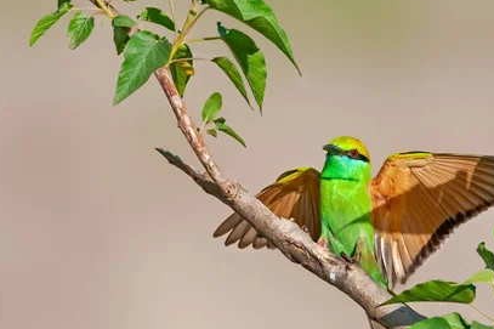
Relative to the camera, pixel (430, 291) sits at a depth of 78.2 cm.
Judging by eye, pixel (341, 268) is 85.7 cm from the camera.
From the lens, the tree branch is about 86.5 cm away.
